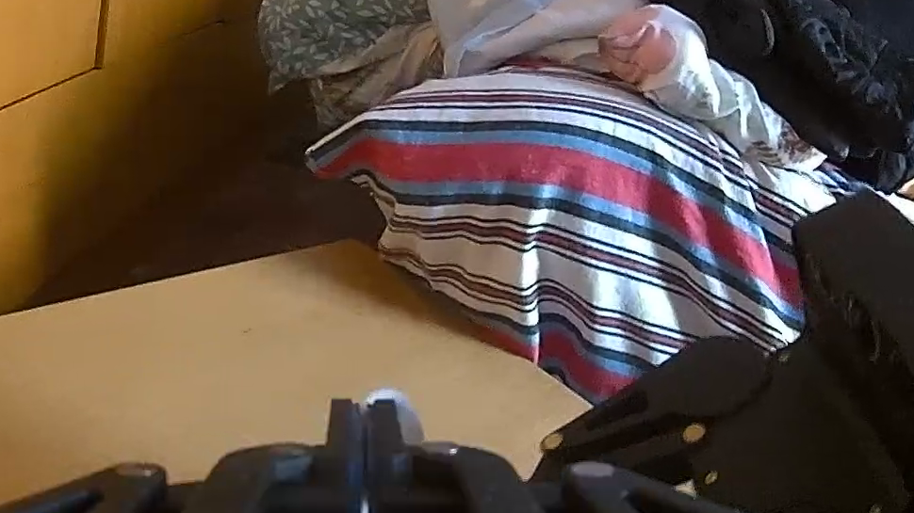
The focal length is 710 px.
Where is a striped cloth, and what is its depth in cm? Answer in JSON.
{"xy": [599, 230], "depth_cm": 52.6}
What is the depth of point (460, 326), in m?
0.59
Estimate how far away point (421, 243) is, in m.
0.59
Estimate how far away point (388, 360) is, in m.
0.53
